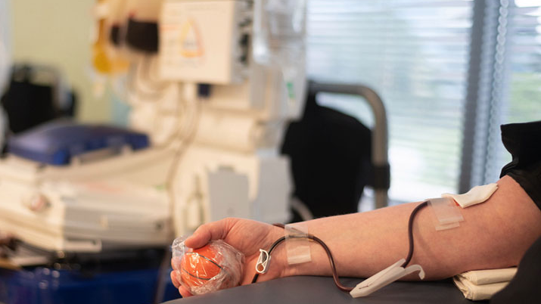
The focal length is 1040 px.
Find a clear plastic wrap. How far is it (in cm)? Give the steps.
Location: (206, 266)
Endpoints: (172, 262), (242, 270)
Size in pixels = √((242 − 172)² + (270 − 262)²) = 70 px
Real size ≈ 7.7 cm
Depth = focal length × real size ÷ size in pixels = 1040 × 7.7 ÷ 70 = 114.4 cm
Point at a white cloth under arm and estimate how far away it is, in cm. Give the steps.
Location: (478, 289)
Endpoints: (456, 286), (507, 285)
Size in pixels = √((507 − 456)² + (286 − 285)²) = 51 px
Real size ≈ 5.4 cm
Depth = focal length × real size ÷ size in pixels = 1040 × 5.4 ÷ 51 = 110.1 cm
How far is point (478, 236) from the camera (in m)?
1.125
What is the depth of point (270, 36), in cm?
158.8
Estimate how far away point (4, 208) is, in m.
1.572
